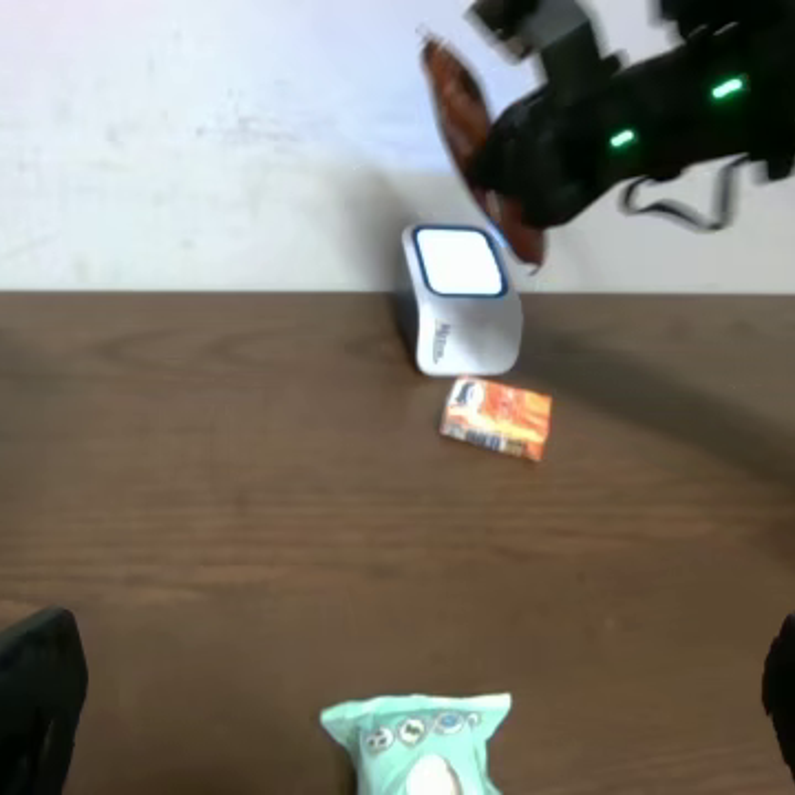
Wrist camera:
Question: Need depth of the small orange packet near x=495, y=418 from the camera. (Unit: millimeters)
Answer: 531 mm

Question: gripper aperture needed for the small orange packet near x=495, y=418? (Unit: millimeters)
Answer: 77 mm

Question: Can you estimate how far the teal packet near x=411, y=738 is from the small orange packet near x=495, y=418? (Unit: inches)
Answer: 10.5 in

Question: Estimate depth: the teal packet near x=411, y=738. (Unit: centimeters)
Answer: 30.6 cm

